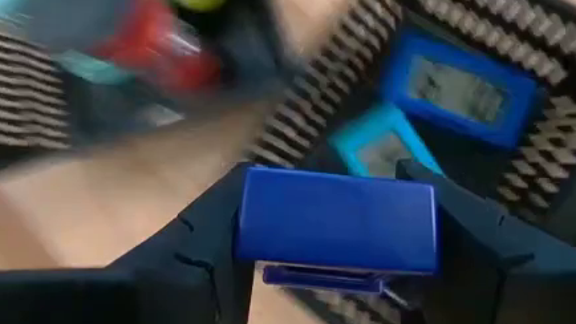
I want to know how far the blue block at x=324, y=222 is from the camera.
~0.073 meters.
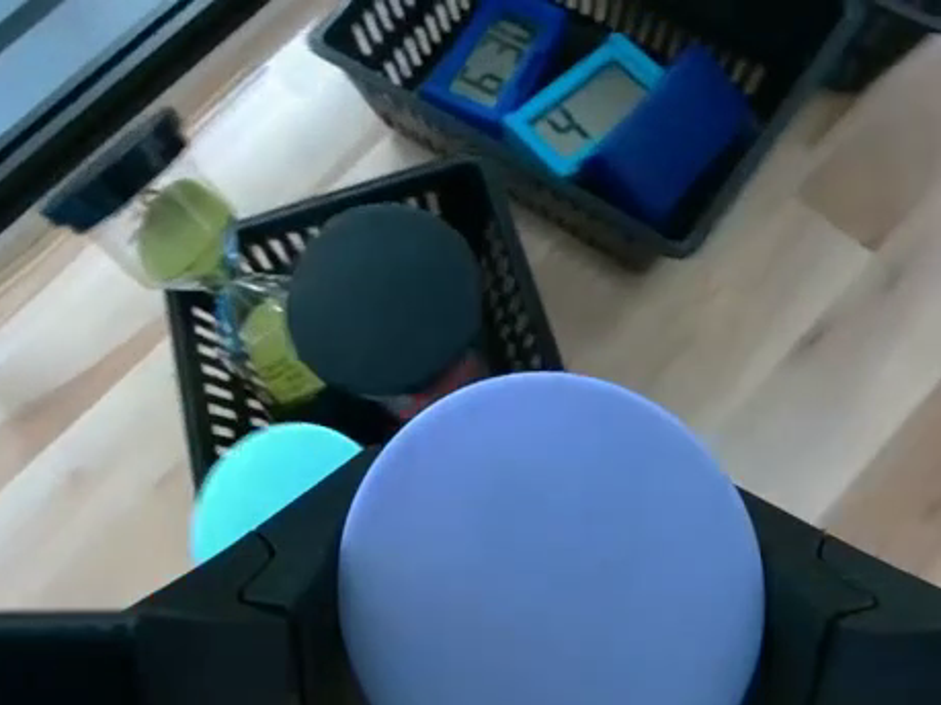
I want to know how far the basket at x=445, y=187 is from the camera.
~0.220 meters.
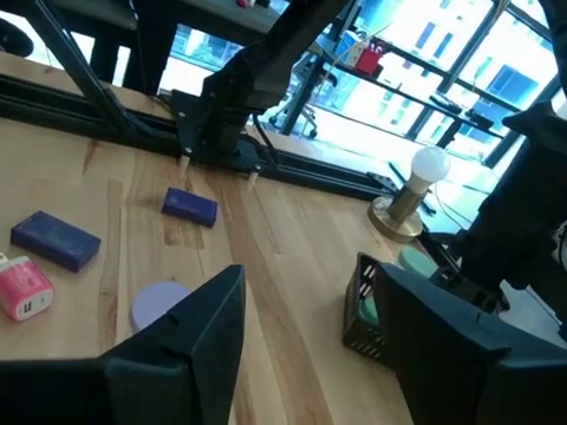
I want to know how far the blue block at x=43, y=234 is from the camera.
~0.324 meters.
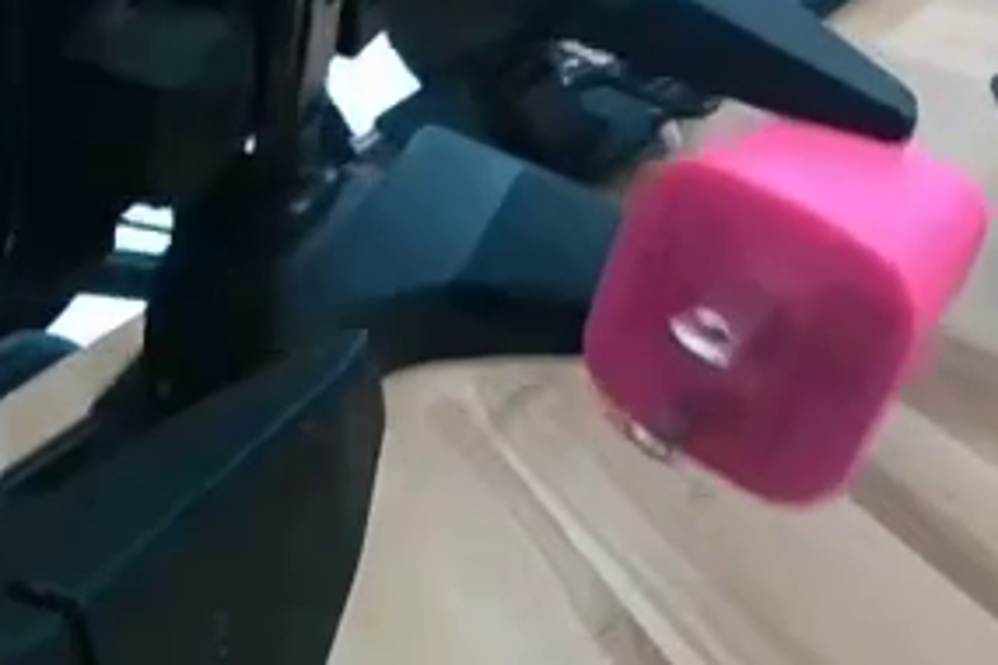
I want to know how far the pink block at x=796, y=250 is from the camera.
~0.123 meters.
